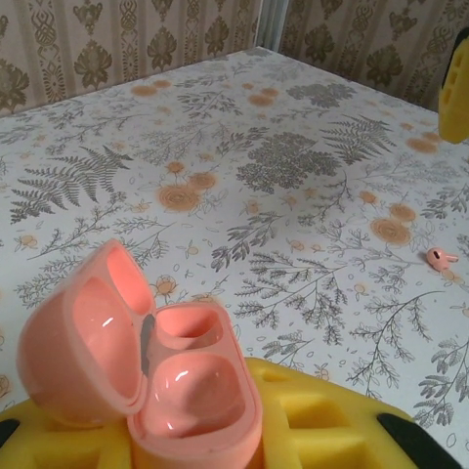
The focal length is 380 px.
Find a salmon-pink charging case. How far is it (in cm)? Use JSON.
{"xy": [104, 357], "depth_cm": 6.6}
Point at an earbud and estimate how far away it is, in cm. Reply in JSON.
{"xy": [438, 258], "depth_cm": 35.5}
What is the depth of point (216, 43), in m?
0.75
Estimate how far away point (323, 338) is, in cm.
28.9
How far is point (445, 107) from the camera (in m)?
0.26
